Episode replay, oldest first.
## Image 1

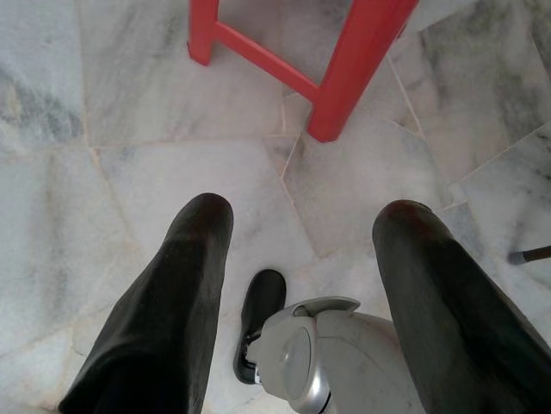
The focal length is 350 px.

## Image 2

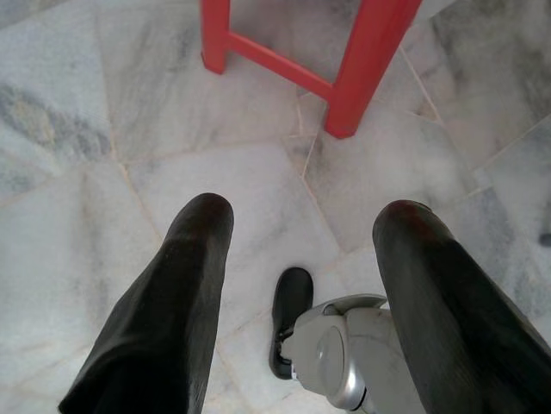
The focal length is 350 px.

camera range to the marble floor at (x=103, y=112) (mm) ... 685
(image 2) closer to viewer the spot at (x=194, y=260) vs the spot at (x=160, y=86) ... spot at (x=194, y=260)
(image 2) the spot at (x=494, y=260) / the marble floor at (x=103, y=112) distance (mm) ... 832
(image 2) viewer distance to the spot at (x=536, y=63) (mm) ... 757
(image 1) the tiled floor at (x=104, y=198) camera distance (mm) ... 632
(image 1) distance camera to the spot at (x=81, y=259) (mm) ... 615
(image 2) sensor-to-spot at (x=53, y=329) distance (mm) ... 634
